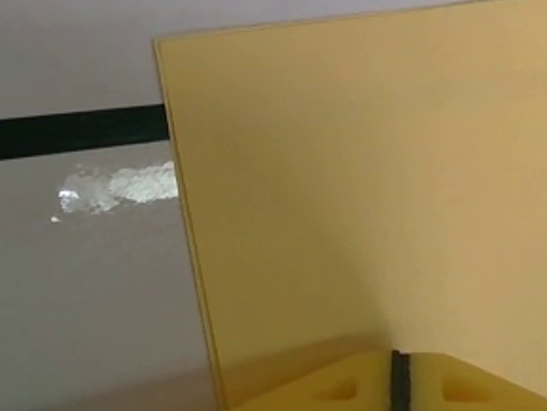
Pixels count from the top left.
depth at the spot at x=385, y=127 - 95 millimeters.
depth reading for the spot at x=258, y=334 - 91 millimeters.
depth at the spot at x=273, y=220 - 90 millimeters.
